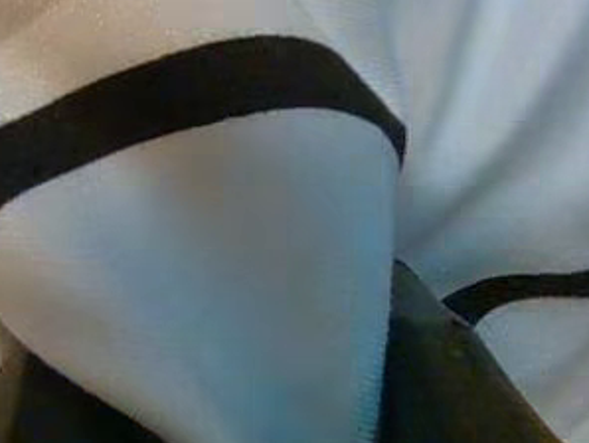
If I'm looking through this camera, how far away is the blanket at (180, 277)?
About 6.1 cm.
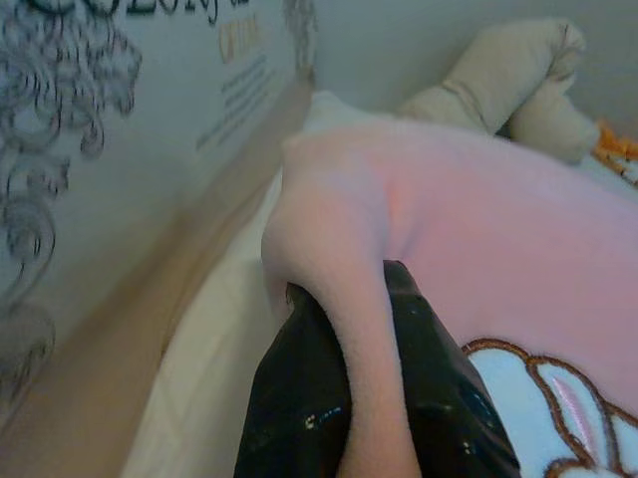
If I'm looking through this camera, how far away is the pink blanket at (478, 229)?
About 12.8 cm.
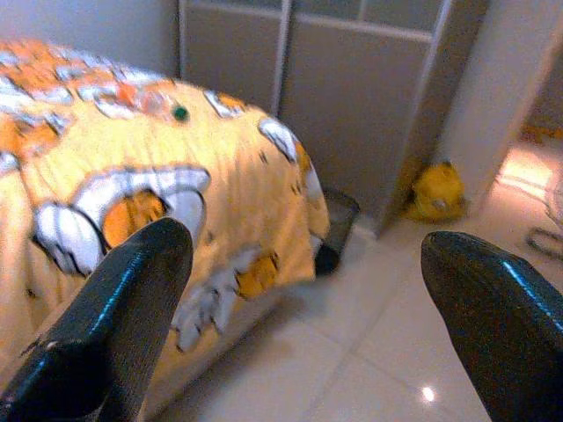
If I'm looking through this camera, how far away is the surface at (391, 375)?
About 94.3 cm.
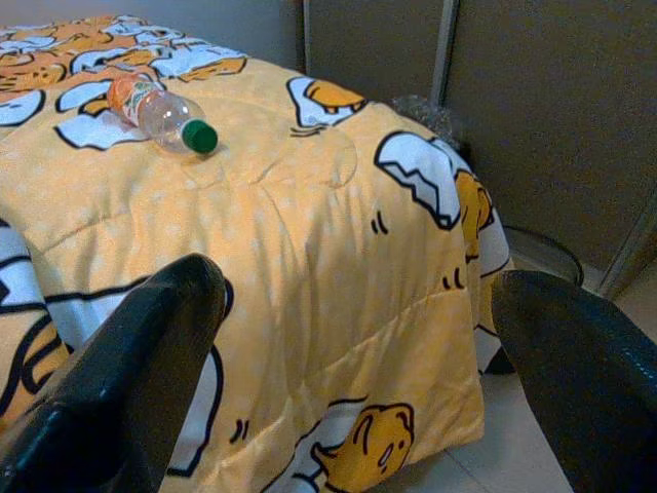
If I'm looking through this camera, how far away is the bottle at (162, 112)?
About 42.1 cm.
